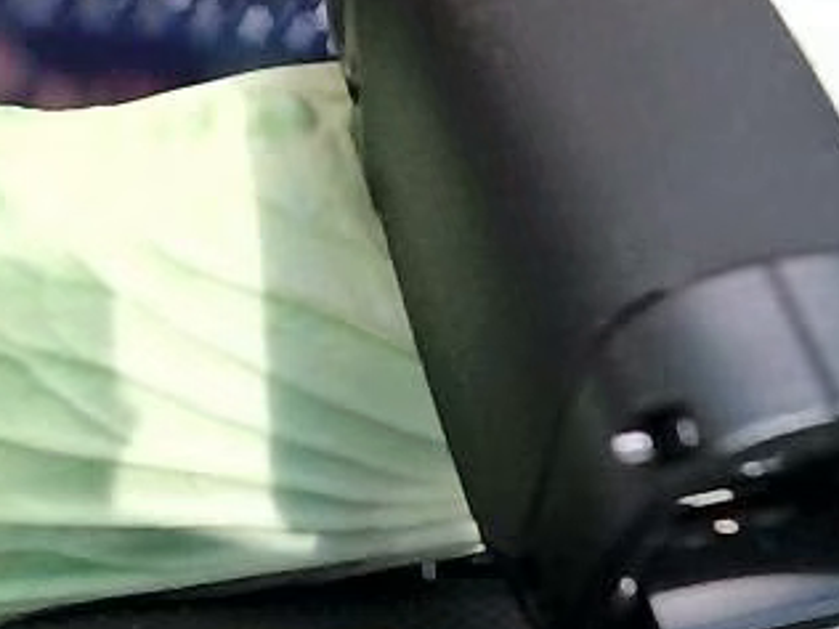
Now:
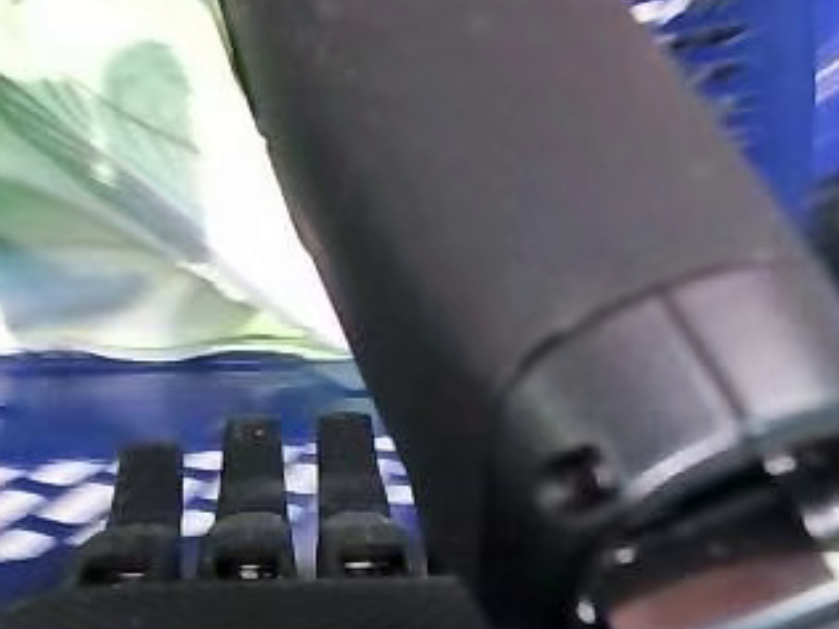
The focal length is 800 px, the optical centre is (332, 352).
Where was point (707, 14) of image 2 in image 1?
hidden
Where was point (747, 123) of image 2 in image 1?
hidden
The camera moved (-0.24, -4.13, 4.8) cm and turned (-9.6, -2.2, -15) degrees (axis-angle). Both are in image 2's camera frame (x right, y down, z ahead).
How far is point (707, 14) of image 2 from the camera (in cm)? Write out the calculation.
In image 1: hidden, so can't triangulate
Depth ≈ 34.6 cm
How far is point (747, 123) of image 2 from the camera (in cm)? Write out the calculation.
In image 1: hidden, so can't triangulate
Depth ≈ 34.2 cm
